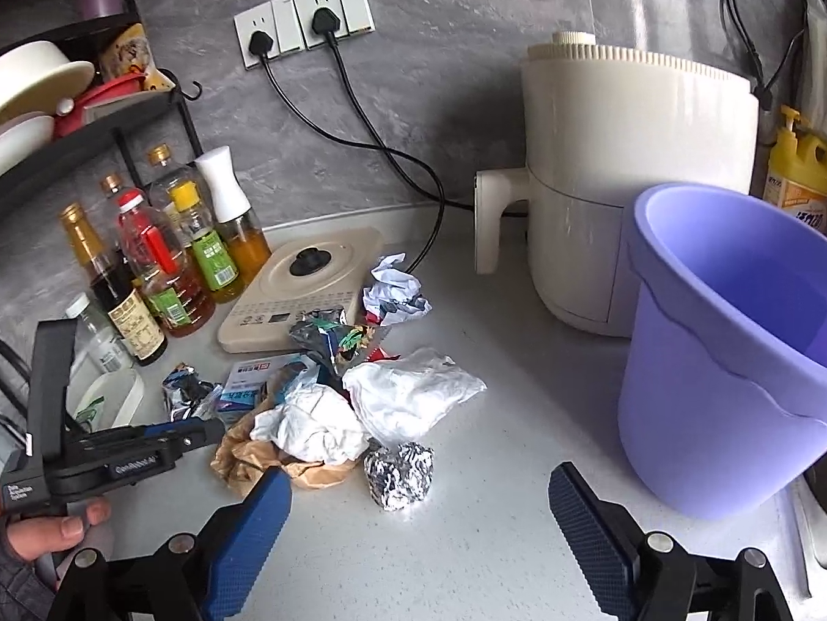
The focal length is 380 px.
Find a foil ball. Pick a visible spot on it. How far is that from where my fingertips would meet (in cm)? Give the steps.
Where the fingertips would meet: pixel (421, 467), depth ≈ 12.9 cm
Foil ball: pixel (400, 474), depth ≈ 23.1 cm
Ahead = object depth - fingertip depth = 23.1 - 12.9 = 10.2 cm
Right of the fingertips ≈ -1.3 cm
Down from the fingertips ≈ 3.3 cm
Distance = √(ahead² + right² + down²) = √(10.2² + (-1.3)² + 3.3²) = 10.8 cm
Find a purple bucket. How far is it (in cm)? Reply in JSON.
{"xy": [742, 349], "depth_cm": 9.7}
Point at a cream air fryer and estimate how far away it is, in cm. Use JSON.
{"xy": [620, 183], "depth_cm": 21.4}
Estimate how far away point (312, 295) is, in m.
0.41
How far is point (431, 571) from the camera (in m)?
0.21
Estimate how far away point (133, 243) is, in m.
0.36
